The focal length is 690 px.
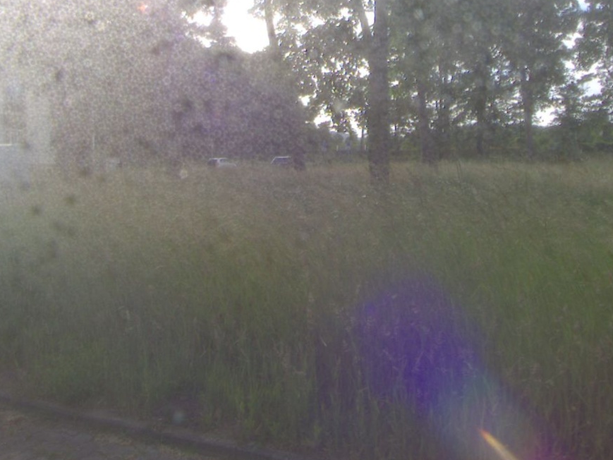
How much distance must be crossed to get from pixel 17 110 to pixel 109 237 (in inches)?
2039

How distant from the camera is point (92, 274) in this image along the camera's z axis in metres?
4.67

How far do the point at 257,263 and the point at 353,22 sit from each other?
17136mm

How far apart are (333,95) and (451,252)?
1795 centimetres

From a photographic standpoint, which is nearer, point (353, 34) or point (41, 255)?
point (41, 255)

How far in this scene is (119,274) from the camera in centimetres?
474

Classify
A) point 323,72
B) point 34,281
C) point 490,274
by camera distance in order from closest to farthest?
point 490,274, point 34,281, point 323,72

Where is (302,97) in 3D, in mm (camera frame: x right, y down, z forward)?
(-114, -3875, 20845)

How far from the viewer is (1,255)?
4.77 meters

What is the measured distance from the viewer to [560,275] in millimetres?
3533

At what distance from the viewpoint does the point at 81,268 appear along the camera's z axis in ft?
16.0

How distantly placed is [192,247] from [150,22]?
22068 mm

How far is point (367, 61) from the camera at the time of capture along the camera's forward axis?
2106 cm

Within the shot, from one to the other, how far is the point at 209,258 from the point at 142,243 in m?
0.47

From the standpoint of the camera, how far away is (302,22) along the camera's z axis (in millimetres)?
20777

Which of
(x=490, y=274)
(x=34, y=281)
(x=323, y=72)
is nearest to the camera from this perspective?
(x=490, y=274)

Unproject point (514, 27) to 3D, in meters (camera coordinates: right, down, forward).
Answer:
(5.33, -5.01, 17.61)

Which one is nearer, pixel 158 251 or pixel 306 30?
pixel 158 251

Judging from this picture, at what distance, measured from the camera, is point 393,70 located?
21203 mm

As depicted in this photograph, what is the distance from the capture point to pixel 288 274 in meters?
5.01

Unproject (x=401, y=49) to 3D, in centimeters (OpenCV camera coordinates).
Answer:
(289, -525, 2070)

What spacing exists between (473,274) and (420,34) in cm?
1941
